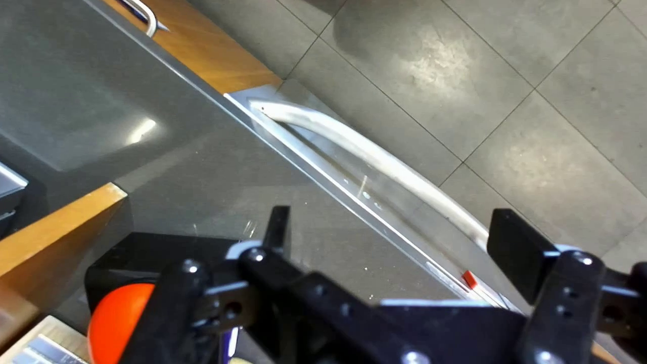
<question>What is the direct line distance between the point at (281, 57) and the point at (208, 61)? I need it in millimetres. Digits only.</question>
<answer>599</answer>
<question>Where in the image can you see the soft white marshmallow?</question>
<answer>no soft white marshmallow in this image</answer>
